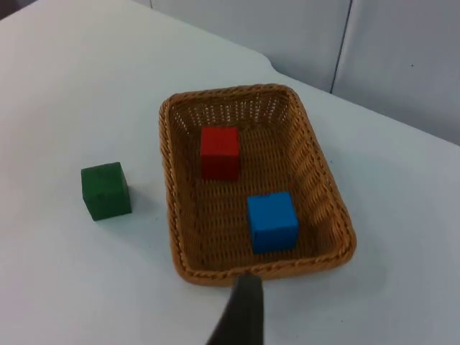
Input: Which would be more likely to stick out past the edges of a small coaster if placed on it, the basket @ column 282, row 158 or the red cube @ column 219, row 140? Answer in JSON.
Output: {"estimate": "the basket"}
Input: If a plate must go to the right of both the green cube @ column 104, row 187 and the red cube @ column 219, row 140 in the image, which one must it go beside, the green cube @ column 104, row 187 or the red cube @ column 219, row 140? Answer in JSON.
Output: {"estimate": "the red cube"}
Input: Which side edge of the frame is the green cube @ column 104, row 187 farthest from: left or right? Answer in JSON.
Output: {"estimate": "right"}
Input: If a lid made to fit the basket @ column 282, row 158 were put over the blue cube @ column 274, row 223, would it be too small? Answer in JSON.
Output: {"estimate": "no"}
